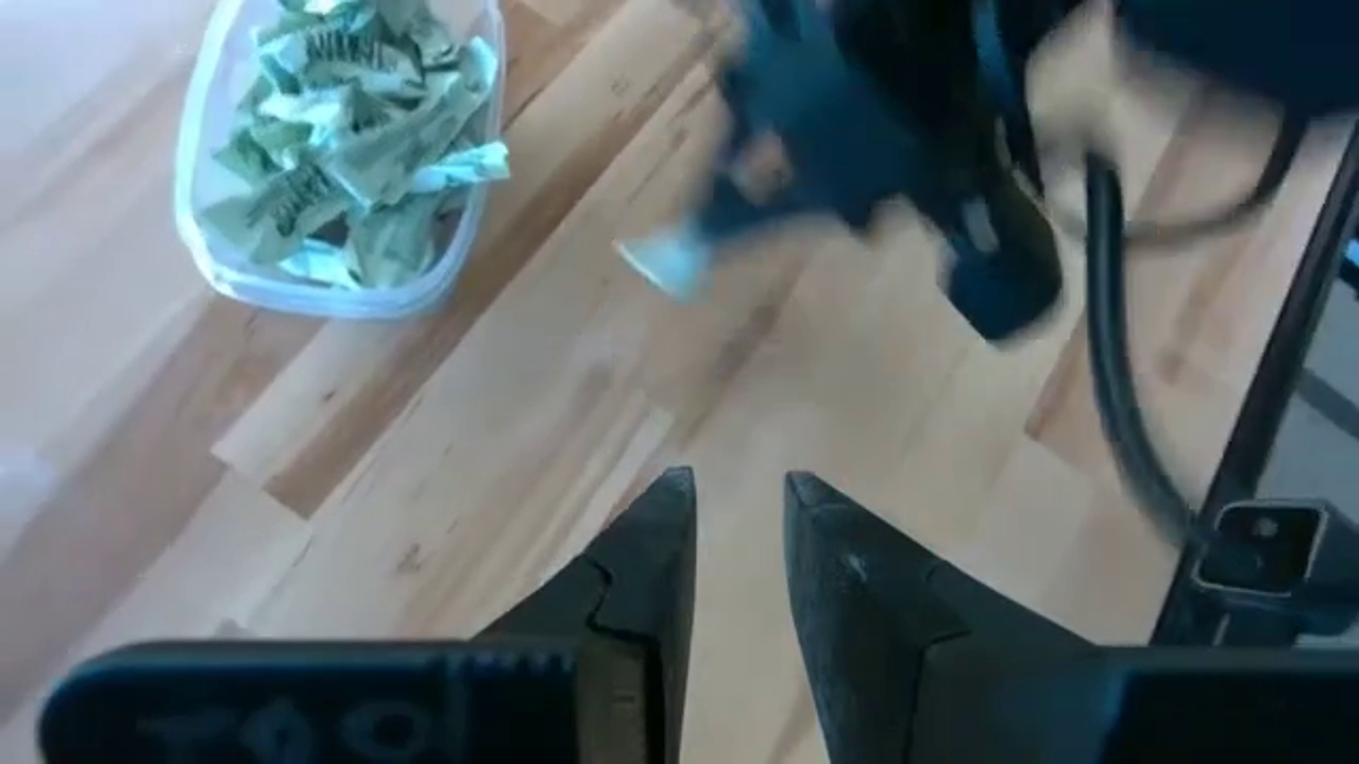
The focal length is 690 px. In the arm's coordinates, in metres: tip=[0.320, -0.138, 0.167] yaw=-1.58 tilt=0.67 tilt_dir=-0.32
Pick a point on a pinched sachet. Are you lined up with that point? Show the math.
Pinched sachet: pixel (676, 262)
Going straight down, the gripper lands at: (611, 558)
Error right in the picture ≈ 0.023 m
Error up in the picture ≈ 0.123 m
Picture right, in the arm's axes = (cos(yaw), sin(yaw)) = (cos(-1.58), sin(-1.58)) = (-0.009, -1.000)
Picture up, in the arm's axes = (-sin(yaw), cos(yaw)) = (1.000, -0.009)
Move = error right × picture right + error up × picture up = 0.023 × (-0.009, -1.000) + 0.123 × (1.000, -0.009) = (0.123, -0.024) m
Target = tip + move = (0.320, -0.138) + (0.123, -0.024) = (0.443, -0.162) m
Distance to move = √(0.123² + (-0.024)²) = 0.125 m
Lined up (within 0.02 m)? 0.125 ≥ 0.02, so no
